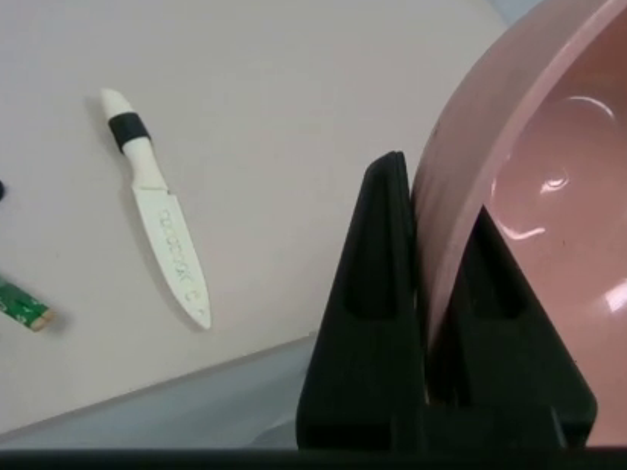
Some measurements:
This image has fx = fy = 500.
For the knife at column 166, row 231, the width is 25mm.
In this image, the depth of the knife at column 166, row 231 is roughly 339mm.
